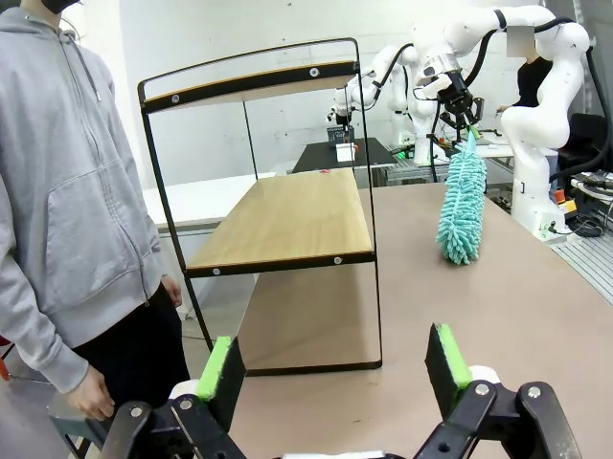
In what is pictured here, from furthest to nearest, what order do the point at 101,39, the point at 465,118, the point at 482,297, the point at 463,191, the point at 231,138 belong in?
the point at 231,138
the point at 101,39
the point at 465,118
the point at 463,191
the point at 482,297

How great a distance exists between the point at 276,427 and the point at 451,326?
27.4 cm

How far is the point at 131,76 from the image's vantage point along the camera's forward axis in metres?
1.677

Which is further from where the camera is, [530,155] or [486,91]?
[486,91]

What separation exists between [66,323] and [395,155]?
7.619 feet

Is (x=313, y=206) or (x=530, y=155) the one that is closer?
(x=313, y=206)

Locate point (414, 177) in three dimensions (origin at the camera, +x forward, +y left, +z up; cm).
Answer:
(198.5, -63.9, 34.4)

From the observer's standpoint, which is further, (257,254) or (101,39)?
(101,39)

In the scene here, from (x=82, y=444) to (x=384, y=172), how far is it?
6.862 feet

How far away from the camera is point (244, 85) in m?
0.282

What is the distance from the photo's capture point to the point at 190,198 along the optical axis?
4.403 feet

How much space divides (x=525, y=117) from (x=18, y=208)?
1.161 meters

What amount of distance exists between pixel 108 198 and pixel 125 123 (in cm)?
149.4

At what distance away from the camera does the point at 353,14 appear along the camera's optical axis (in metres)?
3.035

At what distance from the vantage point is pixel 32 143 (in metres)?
0.360

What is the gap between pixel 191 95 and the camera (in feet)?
0.945

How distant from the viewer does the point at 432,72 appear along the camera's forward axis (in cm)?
74.6

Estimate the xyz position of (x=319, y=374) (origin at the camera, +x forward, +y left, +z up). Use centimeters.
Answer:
(40.6, -1.5, -17.3)

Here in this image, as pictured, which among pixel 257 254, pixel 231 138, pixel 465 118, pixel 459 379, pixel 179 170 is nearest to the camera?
pixel 459 379

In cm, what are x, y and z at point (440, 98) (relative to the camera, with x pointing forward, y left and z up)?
(78.2, -33.4, 34.5)

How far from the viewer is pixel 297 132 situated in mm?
3484

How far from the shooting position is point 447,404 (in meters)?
0.101

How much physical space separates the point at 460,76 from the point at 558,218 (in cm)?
54.0
